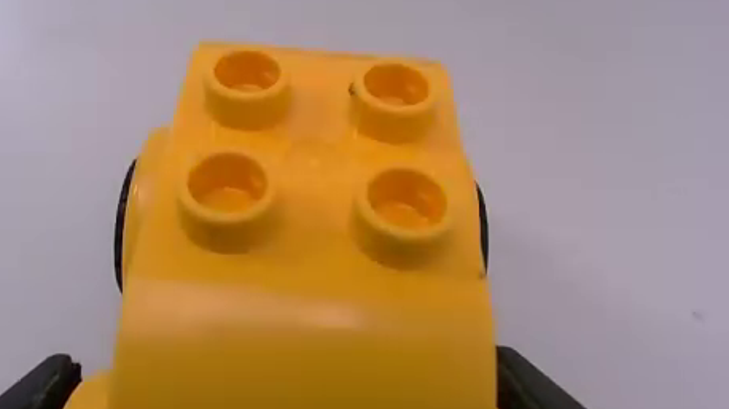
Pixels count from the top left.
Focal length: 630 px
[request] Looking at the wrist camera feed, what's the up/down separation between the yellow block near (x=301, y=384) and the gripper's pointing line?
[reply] Up 30mm
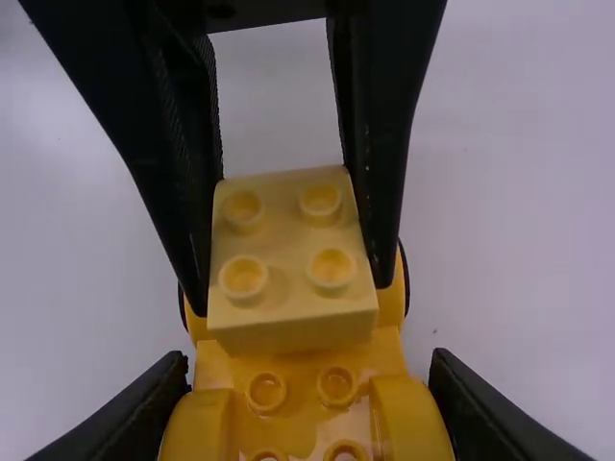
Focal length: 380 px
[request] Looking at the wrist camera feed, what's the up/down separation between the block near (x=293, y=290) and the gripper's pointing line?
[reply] Up 31mm
